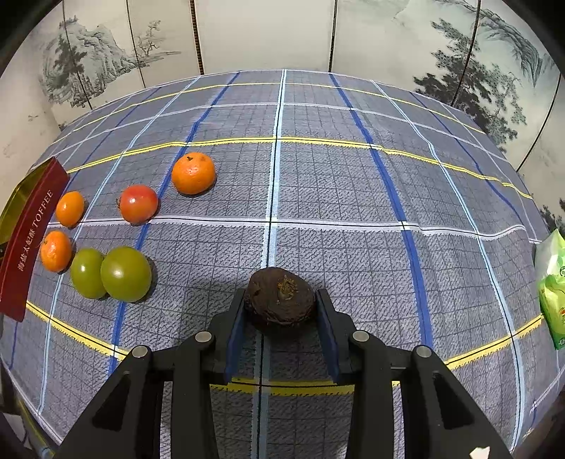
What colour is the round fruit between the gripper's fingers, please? Dark purplish brown
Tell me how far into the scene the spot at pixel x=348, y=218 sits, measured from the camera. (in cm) ~15.9 cm
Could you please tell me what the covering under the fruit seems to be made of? It seems to be made of woven fabric.
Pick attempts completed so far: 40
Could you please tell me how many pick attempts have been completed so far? 40 pick attempts
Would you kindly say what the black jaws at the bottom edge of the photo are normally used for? Gripping and picking up objects
